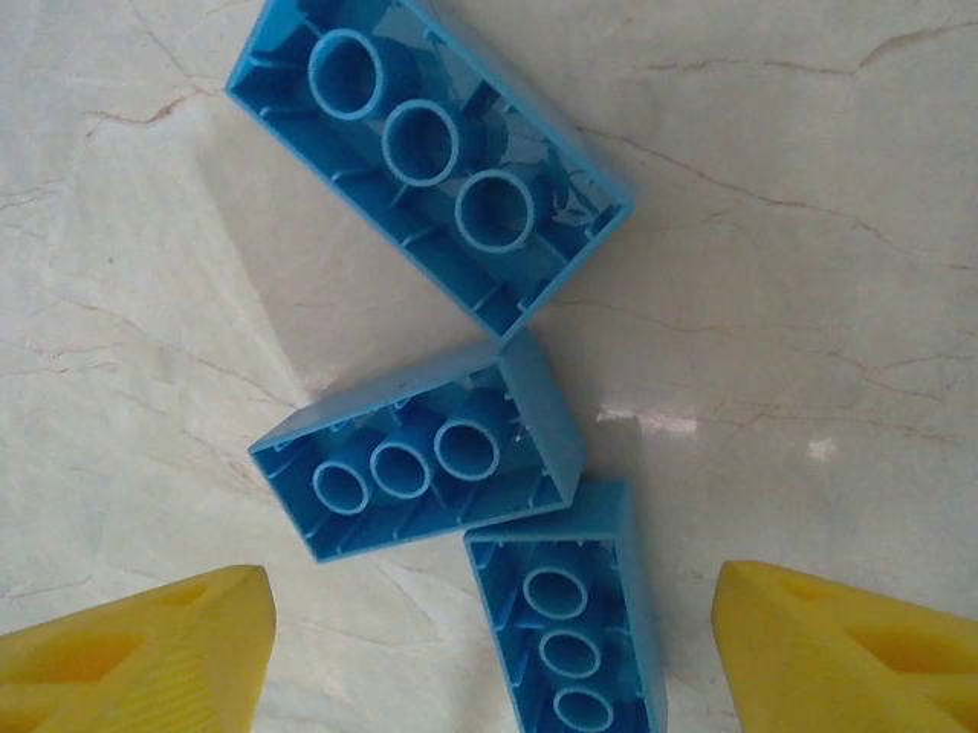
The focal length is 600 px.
If you read the image row by row starting at the bottom edge, which of the blue lego at (436,138) or the blue brick at (463,442) comes up first?
the blue brick

Counting pixel rows from the top of the image, which of the blue brick at (463,442) or the blue lego at (436,138) has the lower row index?
the blue lego

